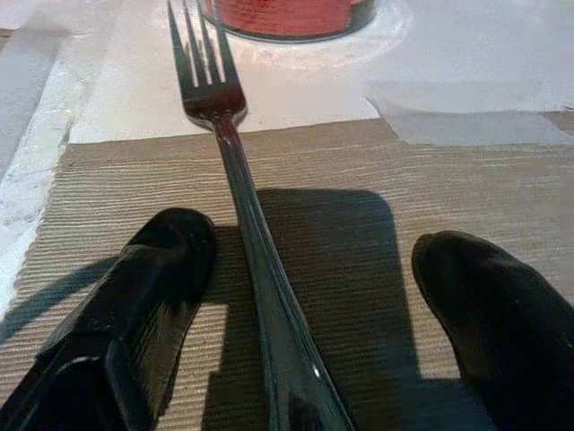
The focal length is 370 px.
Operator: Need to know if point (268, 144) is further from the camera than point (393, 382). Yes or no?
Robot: Yes.
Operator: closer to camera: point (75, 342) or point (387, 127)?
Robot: Point (75, 342).
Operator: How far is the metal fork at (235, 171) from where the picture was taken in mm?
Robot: About 124 mm.
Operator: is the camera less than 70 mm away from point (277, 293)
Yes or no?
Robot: No.
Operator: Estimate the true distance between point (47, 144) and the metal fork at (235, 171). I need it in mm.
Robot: About 74 mm.
